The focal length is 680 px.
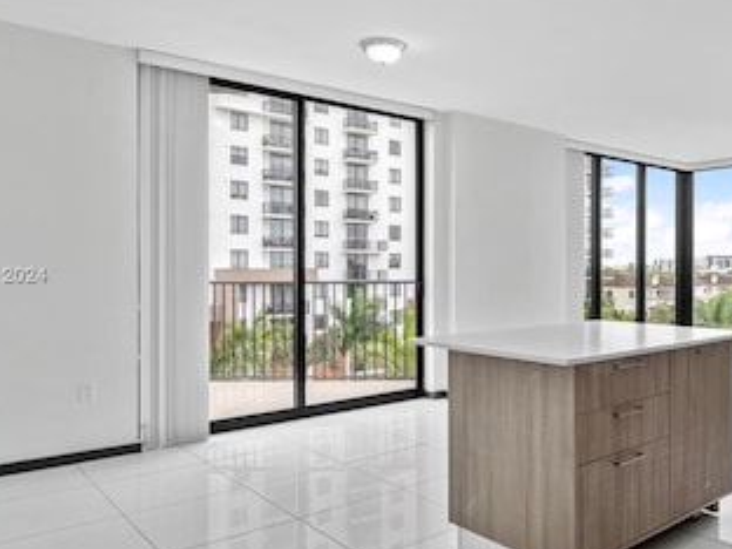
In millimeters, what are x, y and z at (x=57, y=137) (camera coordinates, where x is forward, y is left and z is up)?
(4408, 1741, 804)

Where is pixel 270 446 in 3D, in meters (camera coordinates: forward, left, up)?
(4.65, 0.58, -1.13)

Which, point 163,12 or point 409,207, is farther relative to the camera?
point 409,207

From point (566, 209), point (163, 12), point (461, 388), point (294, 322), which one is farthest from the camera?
point (566, 209)

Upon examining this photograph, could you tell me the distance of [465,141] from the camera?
6065mm

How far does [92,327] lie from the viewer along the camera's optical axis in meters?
4.52

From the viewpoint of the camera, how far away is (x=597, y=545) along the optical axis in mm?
2364

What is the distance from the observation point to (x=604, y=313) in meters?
7.80

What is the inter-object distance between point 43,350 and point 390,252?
275 centimetres

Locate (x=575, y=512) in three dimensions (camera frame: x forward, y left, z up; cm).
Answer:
(229, -74, -84)

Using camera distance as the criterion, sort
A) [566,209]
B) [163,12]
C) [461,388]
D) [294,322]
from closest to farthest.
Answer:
[461,388] → [163,12] → [294,322] → [566,209]

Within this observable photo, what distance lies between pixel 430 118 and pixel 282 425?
9.35ft

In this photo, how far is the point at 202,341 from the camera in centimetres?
484

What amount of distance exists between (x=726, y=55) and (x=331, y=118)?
304 cm

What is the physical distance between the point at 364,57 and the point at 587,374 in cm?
290

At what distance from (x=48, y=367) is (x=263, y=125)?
2.23 metres

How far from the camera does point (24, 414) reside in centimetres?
431

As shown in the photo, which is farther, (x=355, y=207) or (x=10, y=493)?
(x=355, y=207)

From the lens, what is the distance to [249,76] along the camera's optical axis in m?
4.96

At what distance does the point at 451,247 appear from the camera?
6.00 metres

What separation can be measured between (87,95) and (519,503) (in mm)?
3545

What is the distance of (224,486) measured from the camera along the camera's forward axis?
12.7 feet

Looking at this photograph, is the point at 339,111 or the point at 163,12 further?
the point at 339,111
